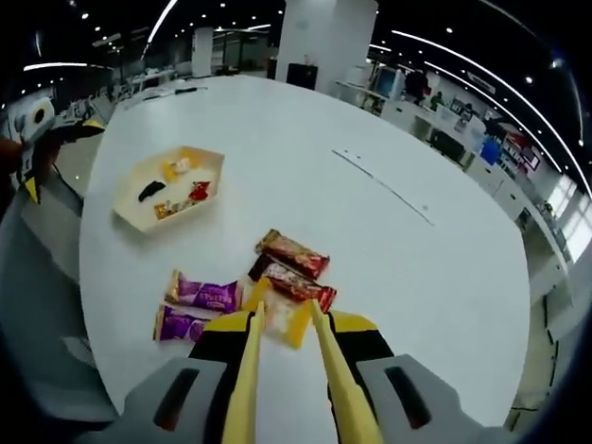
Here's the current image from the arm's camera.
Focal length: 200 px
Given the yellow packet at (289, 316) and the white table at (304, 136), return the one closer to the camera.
the yellow packet
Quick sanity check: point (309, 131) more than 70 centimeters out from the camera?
no
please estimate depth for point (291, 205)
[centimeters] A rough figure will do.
31 centimeters
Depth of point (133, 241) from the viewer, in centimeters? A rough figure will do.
22 centimeters
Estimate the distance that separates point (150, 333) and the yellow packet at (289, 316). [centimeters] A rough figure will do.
15 centimeters
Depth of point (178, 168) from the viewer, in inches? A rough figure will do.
12 inches
